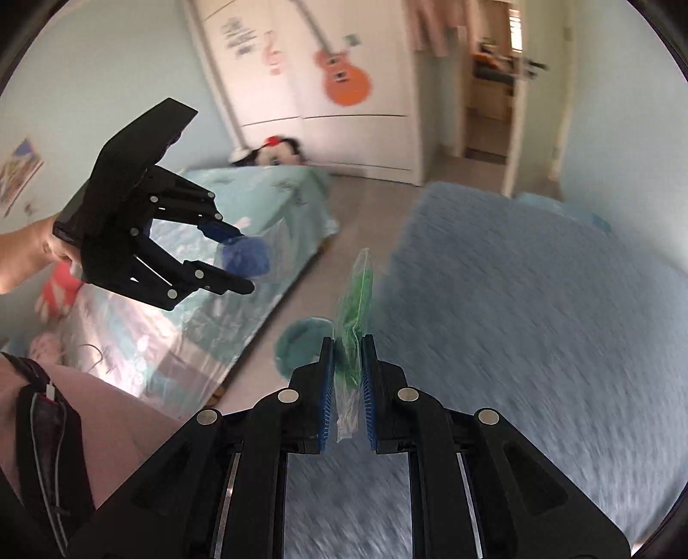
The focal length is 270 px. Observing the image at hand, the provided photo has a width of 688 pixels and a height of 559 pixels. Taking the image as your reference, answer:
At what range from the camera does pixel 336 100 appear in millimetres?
1420

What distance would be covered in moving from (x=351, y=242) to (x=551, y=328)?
122.2 cm

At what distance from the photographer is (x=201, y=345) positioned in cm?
80.4

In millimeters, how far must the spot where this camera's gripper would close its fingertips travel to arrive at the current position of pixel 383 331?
139

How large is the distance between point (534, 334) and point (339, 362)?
22.3cm

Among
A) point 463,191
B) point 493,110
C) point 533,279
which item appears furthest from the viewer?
point 493,110

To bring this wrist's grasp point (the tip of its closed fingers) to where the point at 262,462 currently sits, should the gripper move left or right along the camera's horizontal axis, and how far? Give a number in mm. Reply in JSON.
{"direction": "left", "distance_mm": 21}

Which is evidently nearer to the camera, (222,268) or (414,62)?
(222,268)

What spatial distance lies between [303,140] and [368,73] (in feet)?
2.56

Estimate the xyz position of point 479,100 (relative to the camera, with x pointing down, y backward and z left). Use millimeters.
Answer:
(-2104, -2266, -1534)

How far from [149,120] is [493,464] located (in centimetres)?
23.0

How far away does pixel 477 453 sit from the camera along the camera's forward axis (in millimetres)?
56

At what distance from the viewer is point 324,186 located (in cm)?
121.0

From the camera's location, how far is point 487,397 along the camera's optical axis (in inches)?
7.83

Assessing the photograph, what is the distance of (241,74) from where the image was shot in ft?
4.77

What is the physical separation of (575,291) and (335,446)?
0.32 meters

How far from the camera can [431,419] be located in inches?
2.59

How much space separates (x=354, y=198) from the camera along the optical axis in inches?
64.73

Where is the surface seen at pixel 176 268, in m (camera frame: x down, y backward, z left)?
(-0.009, -0.164, 0.123)

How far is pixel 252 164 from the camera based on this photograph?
1892 millimetres

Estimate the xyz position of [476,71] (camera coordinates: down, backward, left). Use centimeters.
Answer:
(-248.1, -210.3, -152.1)

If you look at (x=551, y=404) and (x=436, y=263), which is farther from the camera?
(x=436, y=263)

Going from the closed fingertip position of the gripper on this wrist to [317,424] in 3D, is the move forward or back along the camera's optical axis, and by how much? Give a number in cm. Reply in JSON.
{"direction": "back", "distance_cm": 5.8}

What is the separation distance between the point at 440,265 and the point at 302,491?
0.28 metres

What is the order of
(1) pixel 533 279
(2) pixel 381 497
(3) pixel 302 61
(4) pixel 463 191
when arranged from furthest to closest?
(3) pixel 302 61, (4) pixel 463 191, (1) pixel 533 279, (2) pixel 381 497

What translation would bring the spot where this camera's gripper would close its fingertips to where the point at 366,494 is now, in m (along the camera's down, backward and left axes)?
(0.142, -0.040, -0.015)
